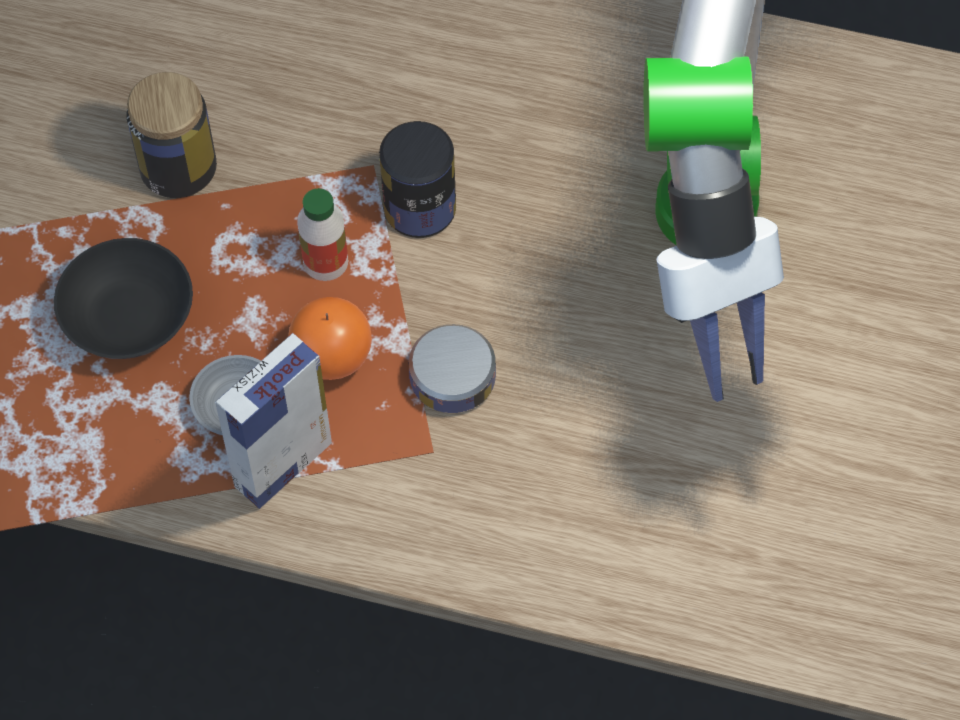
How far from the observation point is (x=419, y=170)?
2423 millimetres

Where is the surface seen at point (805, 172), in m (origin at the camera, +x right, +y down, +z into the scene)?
(0.336, -0.193, 2.547)

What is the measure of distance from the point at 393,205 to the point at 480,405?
0.224 m

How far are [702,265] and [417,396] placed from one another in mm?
406

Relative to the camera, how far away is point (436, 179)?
7.953 feet

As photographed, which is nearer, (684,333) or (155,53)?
(684,333)

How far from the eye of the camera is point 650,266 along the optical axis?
8.186 ft

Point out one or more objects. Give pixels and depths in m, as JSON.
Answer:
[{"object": "jar", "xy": [171, 135], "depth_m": 2.439}, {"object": "can", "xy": [418, 179], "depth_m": 2.419}]

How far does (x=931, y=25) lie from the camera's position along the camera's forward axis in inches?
148.96

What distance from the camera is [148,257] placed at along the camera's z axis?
248.0 centimetres

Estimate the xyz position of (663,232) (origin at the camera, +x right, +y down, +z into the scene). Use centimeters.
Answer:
(18.6, -12.9, 250.7)

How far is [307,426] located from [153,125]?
0.351m

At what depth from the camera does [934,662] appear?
2.288 meters

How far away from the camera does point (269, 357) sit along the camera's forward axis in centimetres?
224.5

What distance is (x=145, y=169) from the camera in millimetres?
2504

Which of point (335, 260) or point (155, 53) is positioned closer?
point (335, 260)

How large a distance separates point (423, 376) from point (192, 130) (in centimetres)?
34.0
